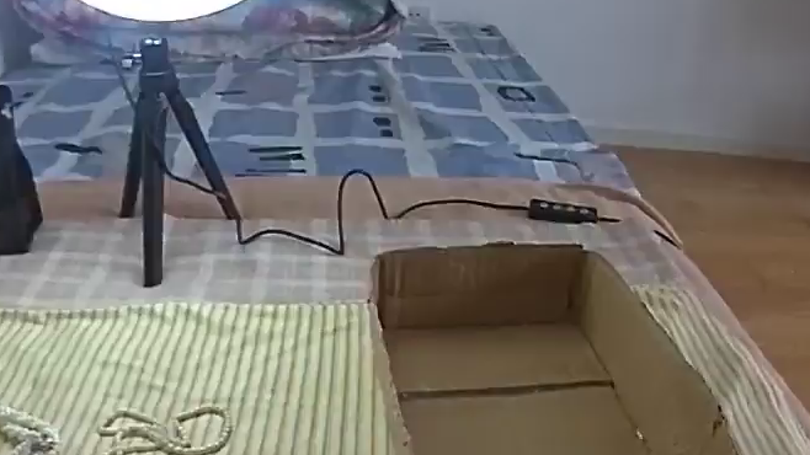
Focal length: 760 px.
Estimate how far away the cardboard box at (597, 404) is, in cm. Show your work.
Physical span ≈ 18.6 cm
Opposite edges: (398, 436), (709, 387)
Apparent span = √((709 - 398)² + (436 - 387)²) = 315 px
Distance = focal length × physical span / apparent span = 760 × 18.6 / 315 = 44.9 cm
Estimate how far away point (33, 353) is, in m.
0.509
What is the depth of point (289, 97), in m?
1.126
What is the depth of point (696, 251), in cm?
142.1
